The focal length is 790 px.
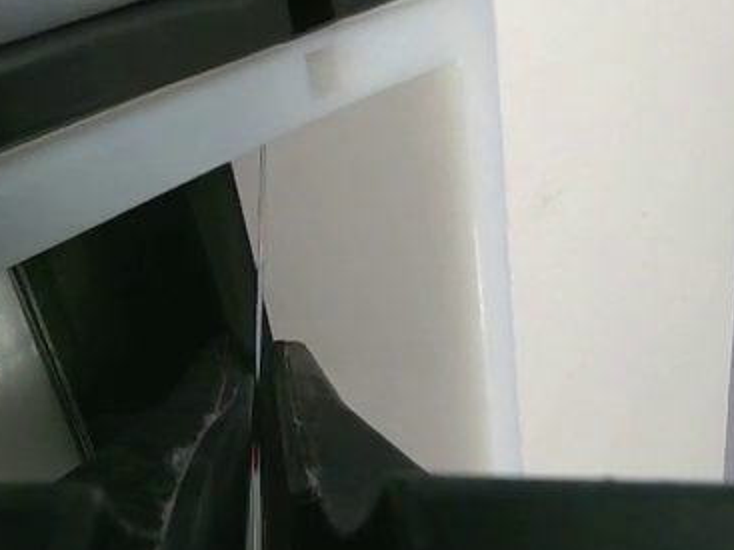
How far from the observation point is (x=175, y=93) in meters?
0.090

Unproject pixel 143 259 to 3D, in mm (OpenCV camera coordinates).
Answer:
(-49, -3, 168)

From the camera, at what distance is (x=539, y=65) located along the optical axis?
0.267 meters

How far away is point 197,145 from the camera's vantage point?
0.093 meters

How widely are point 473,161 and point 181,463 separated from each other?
7.0 cm

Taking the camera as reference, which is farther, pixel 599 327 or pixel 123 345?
pixel 599 327

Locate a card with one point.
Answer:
[261,221]

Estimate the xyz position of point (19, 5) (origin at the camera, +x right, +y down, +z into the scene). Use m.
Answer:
(-0.047, -0.036, 0.100)

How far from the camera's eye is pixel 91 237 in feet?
0.519

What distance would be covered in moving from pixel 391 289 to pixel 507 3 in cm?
13.3

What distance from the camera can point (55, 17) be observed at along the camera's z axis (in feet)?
0.286

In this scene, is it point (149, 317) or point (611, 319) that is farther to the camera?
point (611, 319)

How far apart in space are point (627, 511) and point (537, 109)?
0.253 meters

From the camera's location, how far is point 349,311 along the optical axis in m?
0.167

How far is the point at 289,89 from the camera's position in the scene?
10.0 centimetres

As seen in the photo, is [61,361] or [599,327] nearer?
[61,361]

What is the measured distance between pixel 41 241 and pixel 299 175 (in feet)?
0.257

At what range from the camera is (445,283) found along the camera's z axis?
0.466 ft
